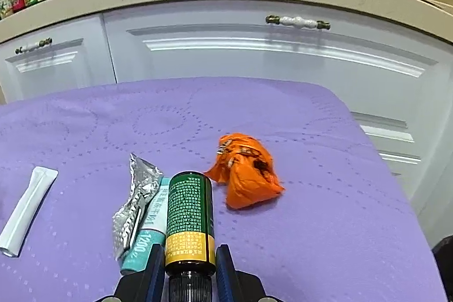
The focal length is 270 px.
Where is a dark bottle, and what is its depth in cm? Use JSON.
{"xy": [191, 268], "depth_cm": 11.4}
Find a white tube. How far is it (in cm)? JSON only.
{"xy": [11, 239], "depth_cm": 16.3}
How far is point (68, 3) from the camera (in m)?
0.438
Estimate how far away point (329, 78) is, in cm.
46.4
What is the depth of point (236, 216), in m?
0.175
